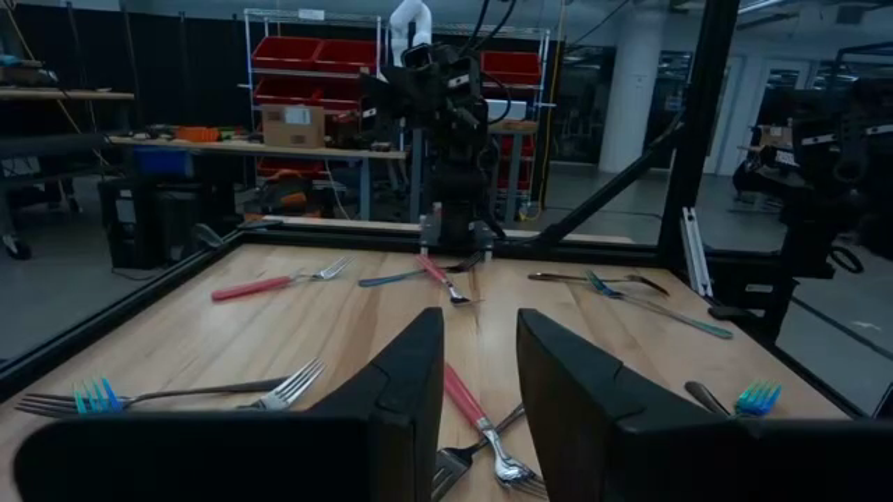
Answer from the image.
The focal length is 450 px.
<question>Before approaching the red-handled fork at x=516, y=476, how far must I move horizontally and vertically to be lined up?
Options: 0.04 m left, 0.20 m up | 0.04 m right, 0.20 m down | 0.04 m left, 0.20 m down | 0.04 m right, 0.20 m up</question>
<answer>0.04 m right, 0.20 m down</answer>
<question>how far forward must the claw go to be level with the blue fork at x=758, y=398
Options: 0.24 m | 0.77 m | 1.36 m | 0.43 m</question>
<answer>0.24 m</answer>
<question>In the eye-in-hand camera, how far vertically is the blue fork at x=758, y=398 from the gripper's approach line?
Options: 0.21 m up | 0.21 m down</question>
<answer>0.21 m down</answer>
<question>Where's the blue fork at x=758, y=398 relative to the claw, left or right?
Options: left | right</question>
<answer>right</answer>
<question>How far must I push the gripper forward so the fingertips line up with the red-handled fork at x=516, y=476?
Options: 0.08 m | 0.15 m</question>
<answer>0.15 m</answer>
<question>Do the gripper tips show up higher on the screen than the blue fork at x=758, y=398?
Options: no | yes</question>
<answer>yes</answer>
